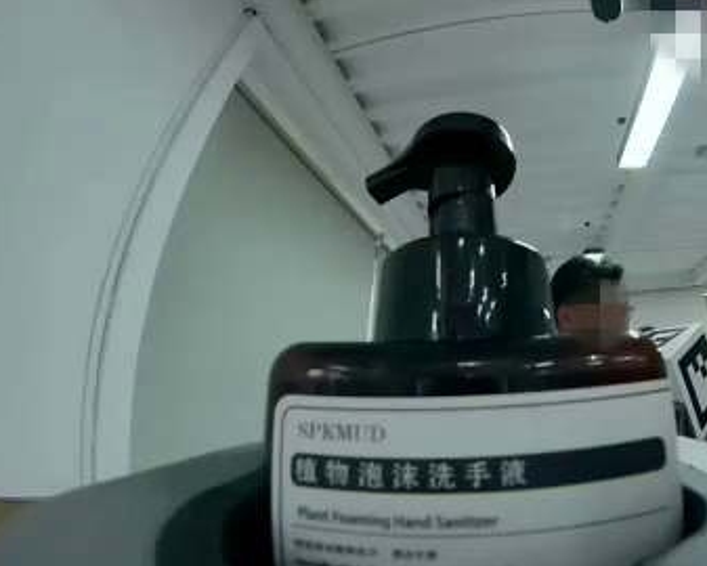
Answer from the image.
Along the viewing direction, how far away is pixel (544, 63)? 127 cm.
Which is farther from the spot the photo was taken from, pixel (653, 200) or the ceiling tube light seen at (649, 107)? Pixel (653, 200).
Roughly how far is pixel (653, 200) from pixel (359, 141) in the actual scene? 259 cm.
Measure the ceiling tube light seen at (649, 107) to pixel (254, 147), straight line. 195 cm.
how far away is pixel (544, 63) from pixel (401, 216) 166 cm.
